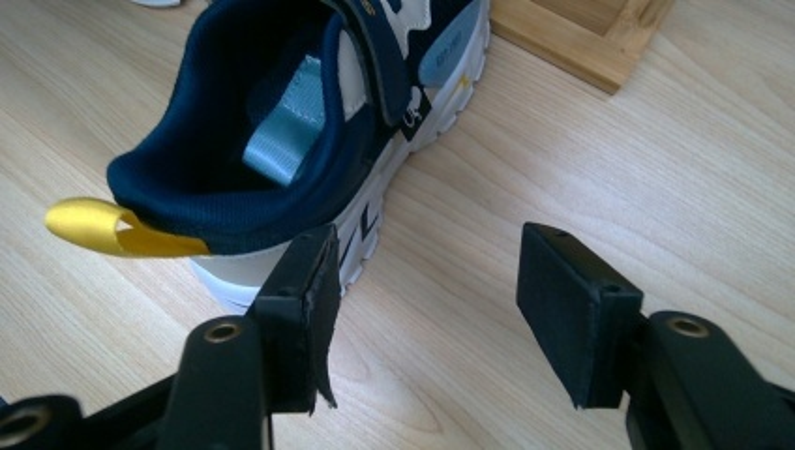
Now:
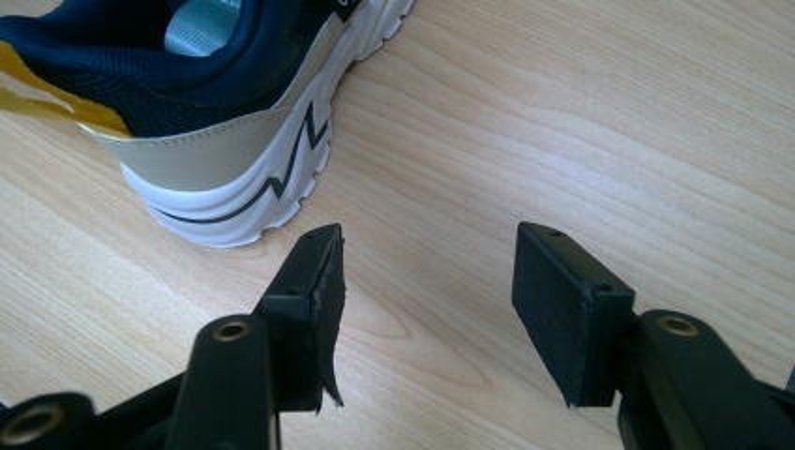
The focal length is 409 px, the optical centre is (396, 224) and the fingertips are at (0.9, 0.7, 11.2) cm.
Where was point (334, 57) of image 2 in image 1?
[394, 160]
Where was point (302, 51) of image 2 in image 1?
[368, 169]
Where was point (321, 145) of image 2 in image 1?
[371, 234]
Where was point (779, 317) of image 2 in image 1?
out of view
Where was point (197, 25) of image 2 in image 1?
[278, 140]
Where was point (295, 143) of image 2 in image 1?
[349, 239]
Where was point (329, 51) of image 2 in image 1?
[390, 157]
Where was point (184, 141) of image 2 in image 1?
[256, 257]
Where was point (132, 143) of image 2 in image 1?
[209, 258]
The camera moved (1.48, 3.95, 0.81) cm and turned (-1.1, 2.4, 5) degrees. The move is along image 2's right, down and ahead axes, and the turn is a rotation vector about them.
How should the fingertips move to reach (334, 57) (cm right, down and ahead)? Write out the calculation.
Match in image 1: (394, 160)
Lens distortion: small
With the camera's turn undone = (394, 160) rotated by (1.1, -2.4, -5) degrees = (371, 153)
Shift in y = 153 - 57 = 96 px
Pixels from centre = 153 - 224 = -71 px
Depth = (focal length * move down - pixels from centre * move ahead) / shift = (409 * 3.95 - (-71) * 0.81) / 96 = (1615.55 - (-57.51)) / 96 = 1673.06 / 96 = 17.4 cm
Right of the camera = (x - centre x) * depth / focal length = (334 - 396) * 17.4 / 409 = -2.6 cm
Down from the camera = (y - centre y) * depth / focal length = (57 - 224) * 17.4 / 409 = -7.1 cm
From the fingertips = (right, down, depth) - fingertips = (-2.6, -7.1, 17.4) - (0.9, 0.7, 11.2) = (-3.5, -7.8, 6.2) cm
Would the fingertips close on that exact spot? no
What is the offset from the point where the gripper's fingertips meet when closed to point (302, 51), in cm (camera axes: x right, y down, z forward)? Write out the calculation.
Match in image 1: (368, 169)
Lens distortion: small
With the camera's turn undone = (368, 169) rotated by (1.1, -2.4, -5) degrees = (346, 164)
Shift in y = 164 - 51 = 113 px
Pixels from centre = 164 - 224 = -60 px
Depth = (focal length * move down - pixels from centre * move ahead) / shift = (409 * 3.95 - (-60) * 0.81) / 113 = (1615.55 - (-48.6)) / 113 = 1664.15 / 113 = 14.7 cm
Right of the camera = (x - centre x) * depth / focal length = (302 - 396) * 14.7 / 409 = -3.4 cm
Down from the camera = (y - centre y) * depth / focal length = (51 - 224) * 14.7 / 409 = -6.2 cm
From the fingertips = (right, down, depth) - fingertips = (-3.4, -6.2, 14.7) - (0.9, 0.7, 11.2) = (-4.3, -6.9, 3.5) cm
Would the fingertips close on that exact spot? no
